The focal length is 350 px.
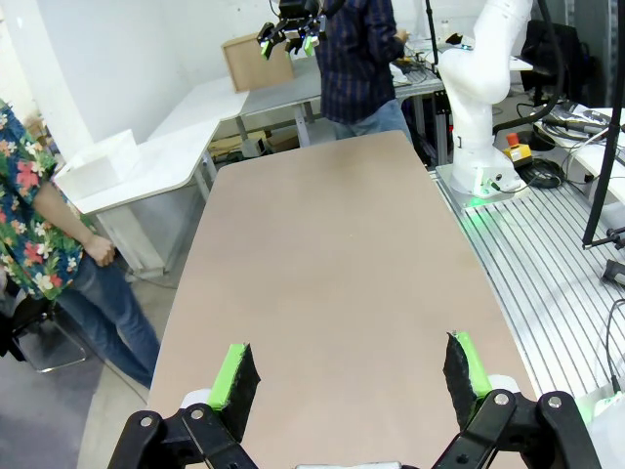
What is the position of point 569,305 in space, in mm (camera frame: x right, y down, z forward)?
(548, 138, 611)

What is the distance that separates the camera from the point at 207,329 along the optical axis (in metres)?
0.620

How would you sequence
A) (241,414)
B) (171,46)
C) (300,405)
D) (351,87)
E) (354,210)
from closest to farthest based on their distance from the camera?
(241,414)
(300,405)
(354,210)
(351,87)
(171,46)

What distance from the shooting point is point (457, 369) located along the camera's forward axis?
113 mm

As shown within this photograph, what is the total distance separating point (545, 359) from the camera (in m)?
0.548

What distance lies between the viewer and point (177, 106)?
2.842 metres

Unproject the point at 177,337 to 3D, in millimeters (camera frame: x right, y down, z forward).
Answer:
(-260, 183, 620)

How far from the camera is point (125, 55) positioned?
6.672ft

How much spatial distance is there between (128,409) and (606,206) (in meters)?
2.195

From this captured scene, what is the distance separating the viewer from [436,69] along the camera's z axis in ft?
6.712

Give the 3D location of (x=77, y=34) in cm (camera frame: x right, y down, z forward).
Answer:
(-139.6, -121.6, 148.9)

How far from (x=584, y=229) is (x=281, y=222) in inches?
31.65

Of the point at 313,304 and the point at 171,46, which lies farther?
the point at 171,46

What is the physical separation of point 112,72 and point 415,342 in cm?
239.4

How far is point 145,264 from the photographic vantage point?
90.60 inches

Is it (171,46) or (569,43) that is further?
(171,46)

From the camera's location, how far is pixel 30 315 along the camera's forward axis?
5.509ft

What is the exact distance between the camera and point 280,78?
2413mm

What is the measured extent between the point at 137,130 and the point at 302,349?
2243 mm

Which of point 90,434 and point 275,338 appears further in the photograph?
point 90,434

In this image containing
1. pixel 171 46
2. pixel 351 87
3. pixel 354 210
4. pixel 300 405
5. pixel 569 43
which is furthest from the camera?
pixel 171 46

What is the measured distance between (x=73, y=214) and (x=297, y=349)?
84.2 centimetres

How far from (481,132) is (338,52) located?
23.16 inches
